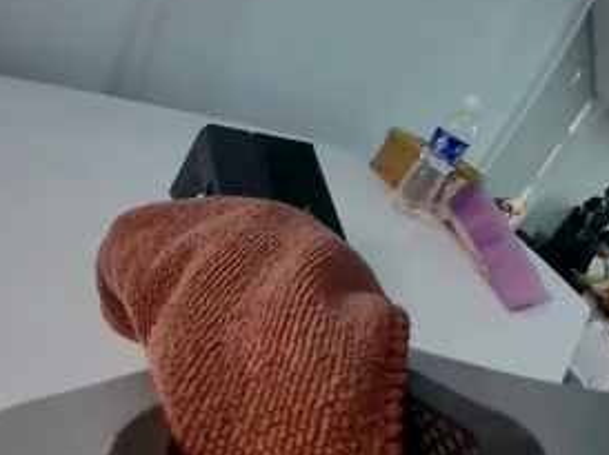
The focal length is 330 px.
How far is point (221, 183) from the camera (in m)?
0.243
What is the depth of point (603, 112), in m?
3.639
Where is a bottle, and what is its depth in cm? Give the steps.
Location: (418, 189)
Edge pixels: (408, 211), (473, 97)
Size in pixels = √((473 − 408)² + (211 − 97)²) = 131 px
True size ≈ 21.9 cm
Depth = focal length × true size / size in pixels = 330 × 21.9 / 131 = 55.2 cm
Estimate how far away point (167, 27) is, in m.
0.510
